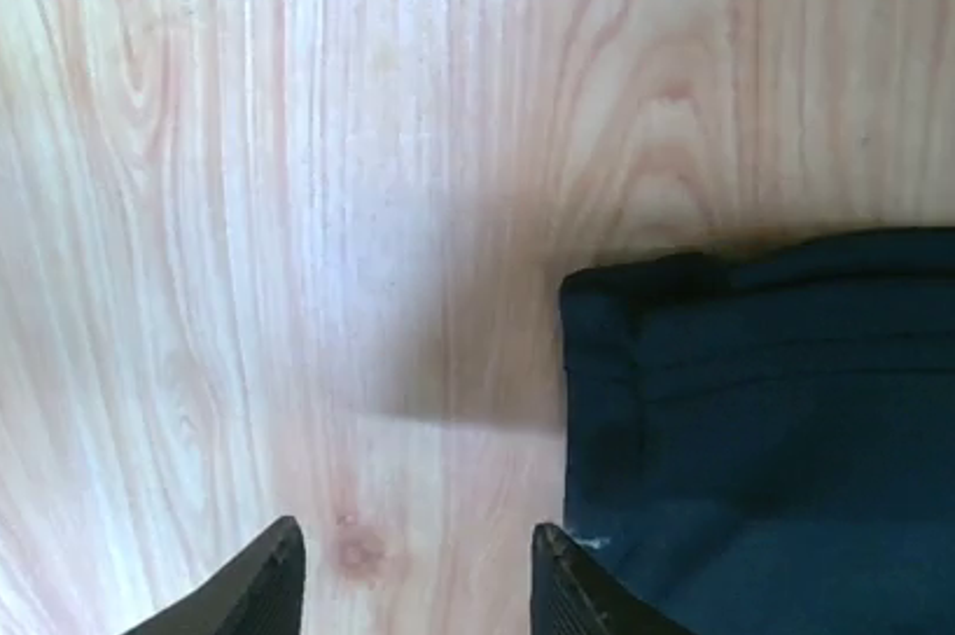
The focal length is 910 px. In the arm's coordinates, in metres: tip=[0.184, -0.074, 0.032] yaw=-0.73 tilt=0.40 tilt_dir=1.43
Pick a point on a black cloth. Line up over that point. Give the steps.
Black cloth: at (862, 458)
Going straight down, the gripper lands at: (448, 456)
Error right in the picture ≈ 0.071 m
Error up in the picture ≈ 0.012 m
Picture right, in the arm's axes = (cos(yaw), sin(yaw)) = (cos(-0.73), sin(-0.73)) = (0.745, -0.667)
Picture up, in the arm's axes = (-sin(yaw), cos(yaw)) = (0.667, 0.745)
Move = error right * picture right + error up * picture up = 0.071 * (0.745, -0.667) + 0.012 * (0.667, 0.745) = (0.061, -0.038) m
Goal = tip + move = (0.184, -0.074) + (0.061, -0.038) = (0.245, -0.112) m
Length of the move = sqrt(0.061^2 + (-0.038)^2) = 0.072 m
Lined up before moving (within 0.02 m)? 0.072 >= 0.02, so no
